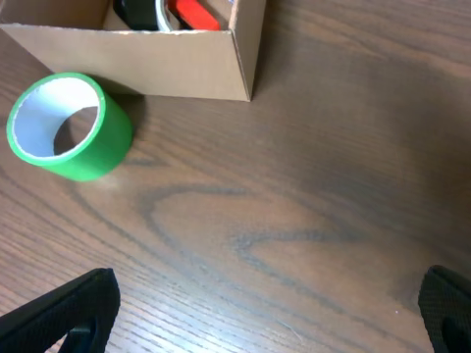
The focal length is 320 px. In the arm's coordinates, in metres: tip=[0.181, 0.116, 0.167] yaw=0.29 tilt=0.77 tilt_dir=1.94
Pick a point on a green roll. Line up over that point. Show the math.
Green roll: at (68, 92)
Spot straight below the gripper: (283, 287)
Offset right in the picture ≈ -0.204 m
Offset up in the picture ≈ 0.175 m
Picture right, in the arm's axes = (cos(yaw), sin(yaw)) = (cos(0.29), sin(0.29)) = (0.958, 0.286)
Picture up, in the arm's axes = (-sin(yaw), cos(yaw)) = (-0.286, 0.958)
Move = offset right × picture right + offset up × picture up = -0.204 × (0.958, 0.286) + 0.175 × (-0.286, 0.958) = (-0.245, 0.109) m
New position = tip + move = (0.181, 0.116) + (-0.245, 0.109) = (-0.064, 0.225) m
Distance to move = √((-0.245)² + 0.109²) = 0.268 m
Lined up already (within 0.02 m)? 0.268 ≥ 0.02, so no
